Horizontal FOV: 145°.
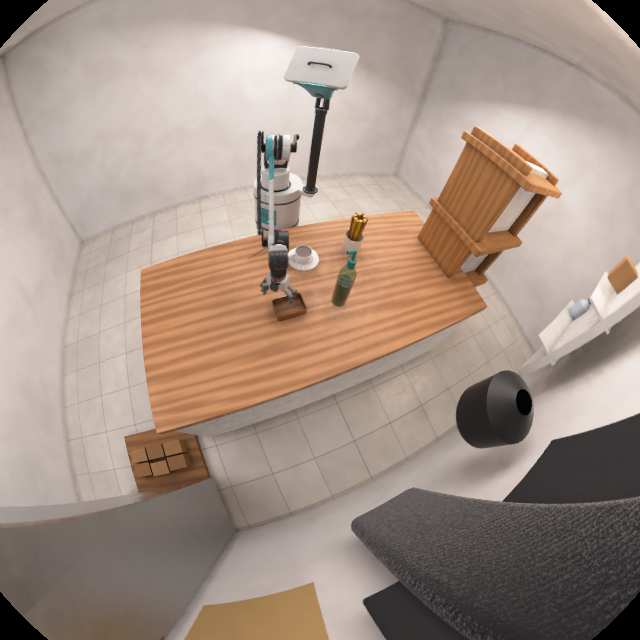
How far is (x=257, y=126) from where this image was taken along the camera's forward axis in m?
2.11

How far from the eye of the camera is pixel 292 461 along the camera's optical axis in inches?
58.49

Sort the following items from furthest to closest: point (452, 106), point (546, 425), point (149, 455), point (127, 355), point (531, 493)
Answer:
point (452, 106) → point (127, 355) → point (149, 455) → point (546, 425) → point (531, 493)

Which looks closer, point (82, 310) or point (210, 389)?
point (210, 389)

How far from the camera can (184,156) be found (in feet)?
6.69

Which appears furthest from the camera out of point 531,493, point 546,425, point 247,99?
point 247,99

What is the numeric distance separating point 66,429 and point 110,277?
5.061ft

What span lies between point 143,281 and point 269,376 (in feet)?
2.89

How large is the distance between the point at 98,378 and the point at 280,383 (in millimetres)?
1759

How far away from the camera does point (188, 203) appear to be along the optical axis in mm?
2555

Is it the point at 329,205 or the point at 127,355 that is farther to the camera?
the point at 329,205

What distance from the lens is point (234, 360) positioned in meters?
1.01

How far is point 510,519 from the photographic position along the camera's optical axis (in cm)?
27.9

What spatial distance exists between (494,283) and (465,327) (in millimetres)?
905

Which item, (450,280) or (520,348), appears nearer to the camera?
(450,280)

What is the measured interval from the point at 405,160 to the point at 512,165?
115.94 inches

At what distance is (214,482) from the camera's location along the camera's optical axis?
4.375 ft

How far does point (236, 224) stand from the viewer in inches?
96.03

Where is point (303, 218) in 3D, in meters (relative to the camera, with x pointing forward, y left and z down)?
(2.593, 0.179, -1.101)

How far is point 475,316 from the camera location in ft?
7.46

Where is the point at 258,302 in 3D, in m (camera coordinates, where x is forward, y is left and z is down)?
(1.162, 0.288, -0.082)

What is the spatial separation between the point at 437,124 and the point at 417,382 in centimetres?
311.4

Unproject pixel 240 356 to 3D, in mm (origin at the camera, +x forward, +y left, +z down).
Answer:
(1026, 336, 154)
